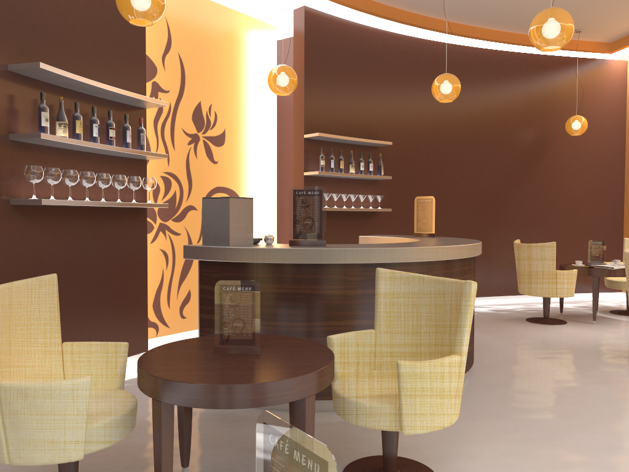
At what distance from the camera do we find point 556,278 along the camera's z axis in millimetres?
6472

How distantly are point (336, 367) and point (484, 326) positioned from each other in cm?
417

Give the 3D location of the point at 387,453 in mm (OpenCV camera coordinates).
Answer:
(359, 1072, 2690)

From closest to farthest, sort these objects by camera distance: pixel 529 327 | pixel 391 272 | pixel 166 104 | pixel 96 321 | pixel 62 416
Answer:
pixel 62 416 < pixel 391 272 < pixel 96 321 < pixel 166 104 < pixel 529 327

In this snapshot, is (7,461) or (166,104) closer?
(7,461)

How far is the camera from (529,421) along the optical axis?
348 centimetres

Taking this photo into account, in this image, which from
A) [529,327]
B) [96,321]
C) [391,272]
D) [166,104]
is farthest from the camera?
[529,327]

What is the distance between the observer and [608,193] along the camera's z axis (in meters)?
8.68

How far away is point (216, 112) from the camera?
6418 mm

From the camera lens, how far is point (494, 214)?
821 centimetres

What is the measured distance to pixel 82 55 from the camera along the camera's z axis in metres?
4.15

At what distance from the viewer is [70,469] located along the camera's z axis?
2383mm

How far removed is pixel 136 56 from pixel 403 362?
3651 mm

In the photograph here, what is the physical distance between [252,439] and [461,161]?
5876mm

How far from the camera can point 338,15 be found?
698 cm

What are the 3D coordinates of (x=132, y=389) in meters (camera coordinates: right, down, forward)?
(-1.37, 1.15, 4.10)

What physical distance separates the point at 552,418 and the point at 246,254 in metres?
2.26

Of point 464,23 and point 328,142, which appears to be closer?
point 328,142

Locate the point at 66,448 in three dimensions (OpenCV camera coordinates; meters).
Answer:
(-0.95, 0.82, 2.10)

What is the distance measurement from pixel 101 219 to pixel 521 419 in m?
3.42

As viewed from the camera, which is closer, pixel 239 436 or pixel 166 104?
pixel 239 436

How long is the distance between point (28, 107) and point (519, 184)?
6869 mm

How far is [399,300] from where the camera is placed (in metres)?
3.02
